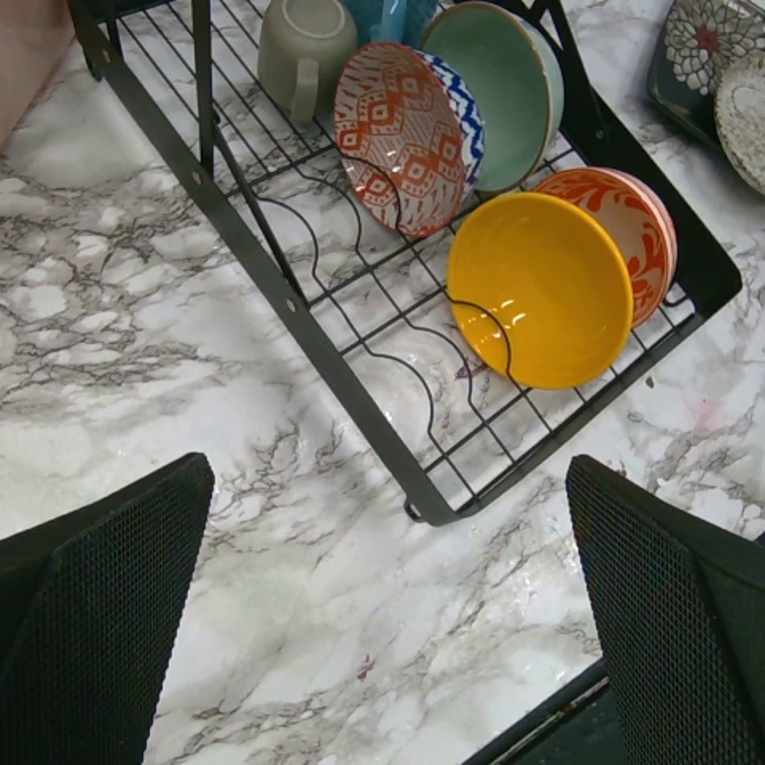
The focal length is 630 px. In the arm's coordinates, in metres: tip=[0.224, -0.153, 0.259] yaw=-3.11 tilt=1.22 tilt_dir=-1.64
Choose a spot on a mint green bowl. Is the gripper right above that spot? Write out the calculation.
Mint green bowl: pixel (509, 67)
Spot straight below the gripper: (300, 552)
Gap right in the image: about 0.104 m
Gap up in the image: about 0.292 m
Image right, in the arm's axes = (cos(yaw), sin(yaw)) = (cos(-3.11), sin(-3.11)) = (-1.000, -0.032)
Image up, in the arm's axes = (-sin(yaw), cos(yaw)) = (0.032, -1.000)
Move = gap right * image right + gap up * image up = 0.104 * (-1.000, -0.032) + 0.292 * (0.032, -1.000) = (-0.095, -0.295) m
Target = tip + move = (0.224, -0.153) + (-0.095, -0.295) = (0.129, -0.448) m
Length of the move = sqrt((-0.095)^2 + (-0.295)^2) = 0.310 m
Lined up (within 0.02 m)? 0.310 >= 0.02, so no
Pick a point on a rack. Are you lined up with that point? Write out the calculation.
Rack: pixel (356, 287)
Spot straight below the gripper: (300, 552)
Gap right in the image: about 0.027 m
Gap up in the image: about 0.177 m
Image right, in the arm's axes = (cos(yaw), sin(yaw)) = (cos(-3.11), sin(-3.11)) = (-1.000, -0.032)
Image up, in the arm's axes = (-sin(yaw), cos(yaw)) = (0.032, -1.000)
Move = gap right * image right + gap up * image up = 0.027 * (-1.000, -0.032) + 0.177 * (0.032, -1.000) = (-0.021, -0.178) m
Target = tip + move = (0.224, -0.153) + (-0.021, -0.178) = (0.203, -0.331) m
Length of the move = sqrt((-0.021)^2 + (-0.178)^2) = 0.179 m
Lined up (within 0.02 m)? 0.179 >= 0.02, so no
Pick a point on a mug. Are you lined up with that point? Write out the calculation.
Mug: pixel (309, 35)
Spot straight below the gripper: (300, 552)
Gap right in the image: about -0.020 m
Gap up in the image: about 0.306 m
Image right, in the arm's axes = (cos(yaw), sin(yaw)) = (cos(-3.11), sin(-3.11)) = (-1.000, -0.032)
Image up, in the arm's axes = (-sin(yaw), cos(yaw)) = (0.032, -1.000)
Move = gap right * image right + gap up * image up = -0.020 * (-1.000, -0.032) + 0.306 * (0.032, -1.000) = (0.030, -0.305) m
Target = tip + move = (0.224, -0.153) + (0.030, -0.305) = (0.254, -0.458) m
Length of the move = sqrt(0.030^2 + (-0.305)^2) = 0.306 m
Lined up (within 0.02 m)? 0.306 >= 0.02, so no
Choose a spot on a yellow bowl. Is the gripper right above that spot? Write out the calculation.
Yellow bowl: pixel (533, 262)
Spot straight below the gripper: (300, 552)
Gap right in the image: about 0.125 m
Gap up in the image: about 0.170 m
Image right, in the arm's axes = (cos(yaw), sin(yaw)) = (cos(-3.11), sin(-3.11)) = (-1.000, -0.032)
Image up, in the arm's axes = (-sin(yaw), cos(yaw)) = (0.032, -1.000)
Move = gap right * image right + gap up * image up = 0.125 * (-1.000, -0.032) + 0.170 * (0.032, -1.000) = (-0.120, -0.174) m
Target = tip + move = (0.224, -0.153) + (-0.120, -0.174) = (0.104, -0.327) m
Length of the move = sqrt((-0.120)^2 + (-0.174)^2) = 0.211 m
Lined up (within 0.02 m)? 0.211 >= 0.02, so no
